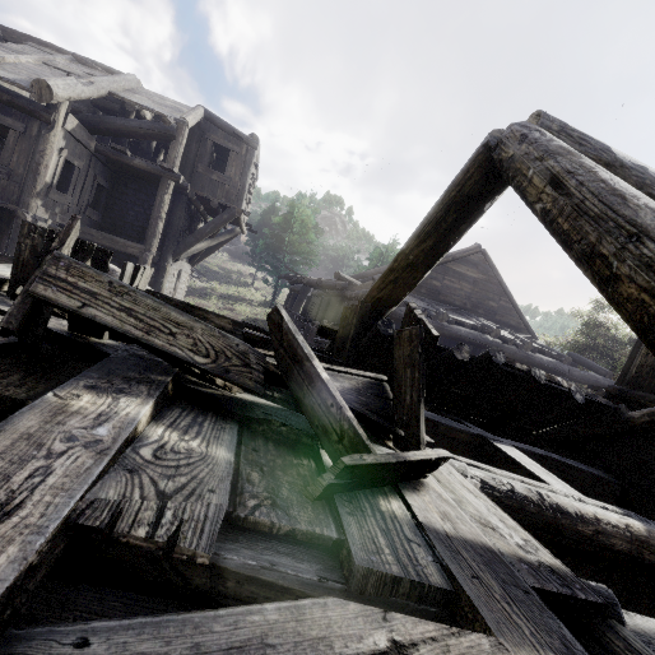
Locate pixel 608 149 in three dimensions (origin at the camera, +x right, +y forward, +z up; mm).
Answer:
(2492, 3701, 1564)

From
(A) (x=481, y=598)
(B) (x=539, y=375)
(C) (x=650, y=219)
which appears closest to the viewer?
(A) (x=481, y=598)

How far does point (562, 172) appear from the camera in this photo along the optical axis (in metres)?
2.51

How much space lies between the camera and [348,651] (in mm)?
860

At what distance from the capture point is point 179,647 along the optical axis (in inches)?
31.9

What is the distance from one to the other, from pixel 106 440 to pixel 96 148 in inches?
593

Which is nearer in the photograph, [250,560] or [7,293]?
[250,560]

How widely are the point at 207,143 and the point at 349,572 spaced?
57.7 ft

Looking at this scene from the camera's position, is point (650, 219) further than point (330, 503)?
Yes

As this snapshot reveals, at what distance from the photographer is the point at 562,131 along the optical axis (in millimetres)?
3638

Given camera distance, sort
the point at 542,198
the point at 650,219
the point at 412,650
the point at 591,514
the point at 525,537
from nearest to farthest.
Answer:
the point at 412,650
the point at 650,219
the point at 525,537
the point at 542,198
the point at 591,514

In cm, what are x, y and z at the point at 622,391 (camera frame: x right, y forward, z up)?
(679, 931, -151)

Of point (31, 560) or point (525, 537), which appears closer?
point (31, 560)

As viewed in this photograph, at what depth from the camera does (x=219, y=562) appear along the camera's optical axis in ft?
3.86

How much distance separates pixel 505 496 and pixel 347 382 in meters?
1.76

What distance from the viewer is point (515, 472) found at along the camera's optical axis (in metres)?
4.78

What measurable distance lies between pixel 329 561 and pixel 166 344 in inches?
47.0

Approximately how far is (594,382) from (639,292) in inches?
755

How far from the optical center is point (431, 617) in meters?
1.30

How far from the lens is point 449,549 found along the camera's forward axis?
156cm

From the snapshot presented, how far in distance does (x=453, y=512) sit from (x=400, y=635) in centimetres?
115

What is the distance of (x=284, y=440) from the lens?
2.09m

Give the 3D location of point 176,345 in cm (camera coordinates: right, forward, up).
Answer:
(-72, 195, -9)
